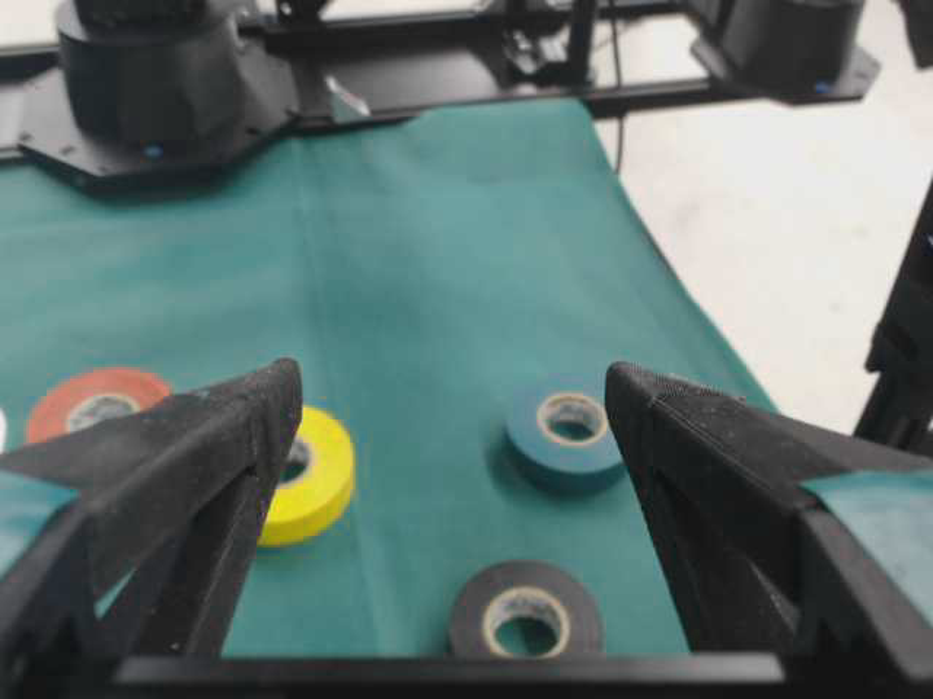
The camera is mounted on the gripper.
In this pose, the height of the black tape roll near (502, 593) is 0.8 inches.
